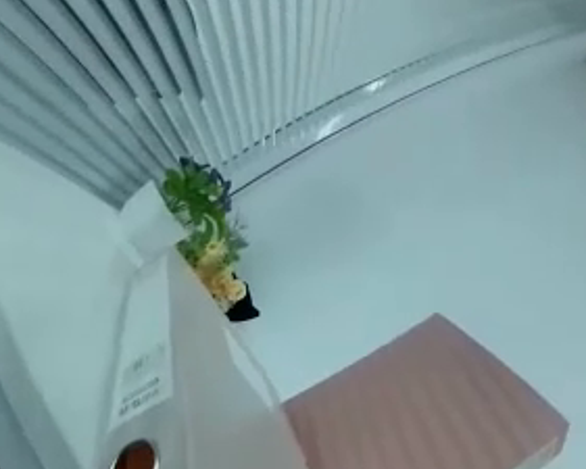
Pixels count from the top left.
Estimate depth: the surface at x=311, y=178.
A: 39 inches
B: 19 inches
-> A
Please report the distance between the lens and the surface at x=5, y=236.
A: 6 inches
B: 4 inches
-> A
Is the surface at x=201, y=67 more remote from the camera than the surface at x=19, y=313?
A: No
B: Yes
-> B
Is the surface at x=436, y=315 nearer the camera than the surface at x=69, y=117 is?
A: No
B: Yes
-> A
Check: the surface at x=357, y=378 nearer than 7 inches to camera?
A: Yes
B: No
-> B
